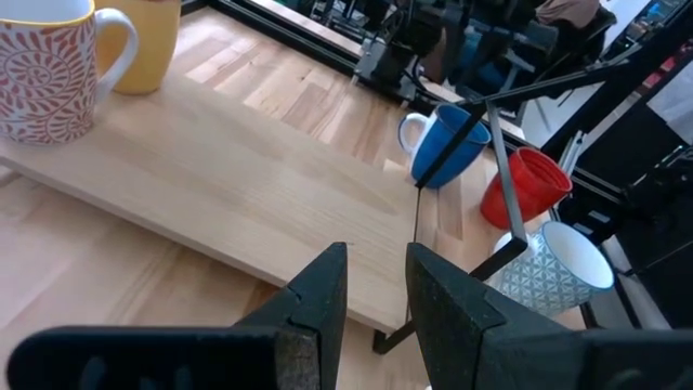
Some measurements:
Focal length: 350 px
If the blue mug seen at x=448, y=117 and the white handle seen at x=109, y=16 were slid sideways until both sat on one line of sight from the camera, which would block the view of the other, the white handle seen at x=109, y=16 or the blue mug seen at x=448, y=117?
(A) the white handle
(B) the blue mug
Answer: A
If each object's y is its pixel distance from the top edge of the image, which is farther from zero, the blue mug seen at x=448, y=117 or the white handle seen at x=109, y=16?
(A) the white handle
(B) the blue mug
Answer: B
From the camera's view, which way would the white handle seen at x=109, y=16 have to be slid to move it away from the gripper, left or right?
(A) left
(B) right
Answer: A
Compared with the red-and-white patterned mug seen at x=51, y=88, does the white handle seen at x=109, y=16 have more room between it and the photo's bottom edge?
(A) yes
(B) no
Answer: A
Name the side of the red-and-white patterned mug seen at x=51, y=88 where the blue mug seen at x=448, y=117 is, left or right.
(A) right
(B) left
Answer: A
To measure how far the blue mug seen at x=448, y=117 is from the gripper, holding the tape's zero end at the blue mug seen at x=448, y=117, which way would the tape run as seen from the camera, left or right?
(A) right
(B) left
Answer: B
